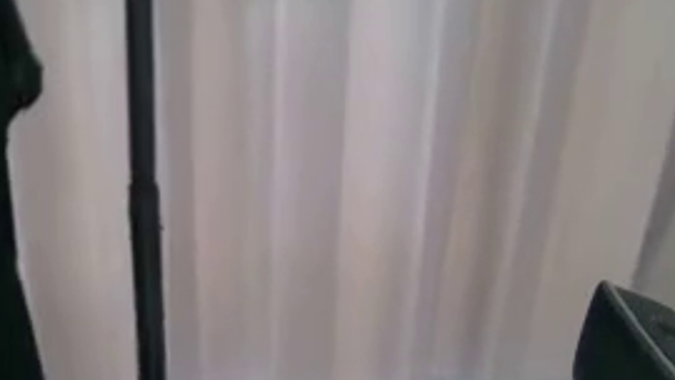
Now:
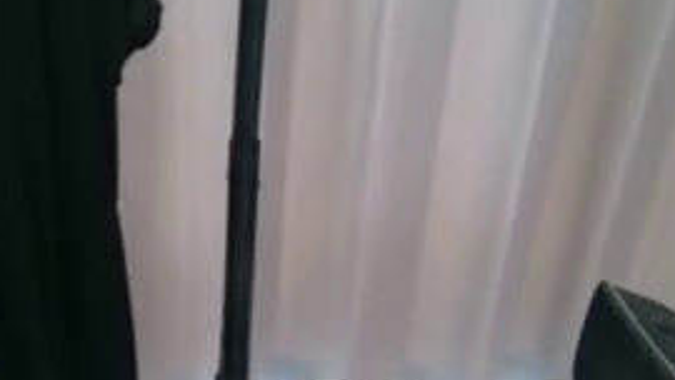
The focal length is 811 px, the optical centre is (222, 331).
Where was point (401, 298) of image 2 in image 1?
[316, 325]
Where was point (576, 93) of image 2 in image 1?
[461, 117]
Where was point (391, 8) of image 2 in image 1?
[280, 47]
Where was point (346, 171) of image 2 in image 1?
[251, 205]
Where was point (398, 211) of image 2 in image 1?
[305, 240]
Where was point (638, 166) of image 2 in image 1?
[526, 181]
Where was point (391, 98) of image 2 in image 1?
[288, 133]
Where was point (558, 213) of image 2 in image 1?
[457, 231]
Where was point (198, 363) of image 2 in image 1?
out of view
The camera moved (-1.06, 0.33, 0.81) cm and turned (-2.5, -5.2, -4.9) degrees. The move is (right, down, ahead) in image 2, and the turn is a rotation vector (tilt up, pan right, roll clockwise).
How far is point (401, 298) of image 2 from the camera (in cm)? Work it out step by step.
In image 1: (316, 325)
Lens distortion: small
Corrected for the turn = (316, 325) rotated by (2.5, 5.2, 4.9) degrees = (393, 301)
Disparity in x = 393 - 401 = -8 px, too small to triangulate
Depth ≈ 137.1 cm
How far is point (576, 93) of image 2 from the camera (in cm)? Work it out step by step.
In image 1: (461, 117)
Lens distortion: small
Corrected for the turn = (461, 117) rotated by (2.5, 5.2, 4.9) degrees = (567, 96)
Disparity in x = 567 - 576 = -9 px, too small to triangulate
Depth ≈ 116.8 cm
